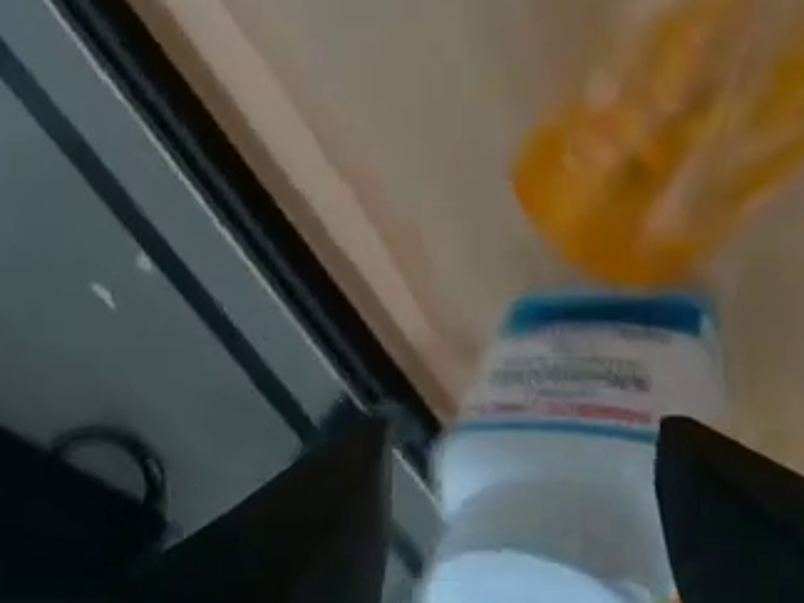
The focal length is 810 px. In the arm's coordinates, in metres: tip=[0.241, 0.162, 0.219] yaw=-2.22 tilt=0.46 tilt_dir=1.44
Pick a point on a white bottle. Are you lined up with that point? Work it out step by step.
White bottle: pixel (567, 482)
Going straight down, the gripper lands at: (625, 292)
Gap right in the picture ≈ -0.001 m
Gap up in the picture ≈ -0.021 m
Picture right, in the arm's axes = (cos(yaw), sin(yaw)) = (cos(-2.22), sin(-2.22)) = (-0.605, -0.797)
Picture up, in the arm's axes = (-sin(yaw), cos(yaw)) = (0.797, -0.605)
Move = gap right * picture right + gap up * picture up = -0.001 * (-0.605, -0.797) + (-0.021) * (0.797, -0.605) = (-0.016, 0.014) m
New position = tip + move = (0.241, 0.162) + (-0.016, 0.014) = (0.225, 0.176) m
Distance to move = sqrt((-0.016)^2 + 0.014^2) = 0.021 m
Lined up (within 0.02 m)? 0.021 >= 0.02, so no
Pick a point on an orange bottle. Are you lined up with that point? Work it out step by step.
Orange bottle: pixel (710, 100)
Going straight down, the gripper lands at: (625, 292)
Gap right in the picture ≈ 0.010 m
Gap up in the picture ≈ 0.039 m
Picture right, in the arm's axes = (cos(yaw), sin(yaw)) = (cos(-2.22), sin(-2.22)) = (-0.605, -0.797)
Picture up, in the arm's axes = (-sin(yaw), cos(yaw)) = (0.797, -0.605)
Move = gap right * picture right + gap up * picture up = 0.010 * (-0.605, -0.797) + 0.039 * (0.797, -0.605) = (0.025, -0.032) m
New position = tip + move = (0.241, 0.162) + (0.025, -0.032) = (0.266, 0.130) m
Distance to move = sqrt(0.025^2 + (-0.032)^2) = 0.041 m
Lined up (within 0.02 m)? 0.041 >= 0.02, so no
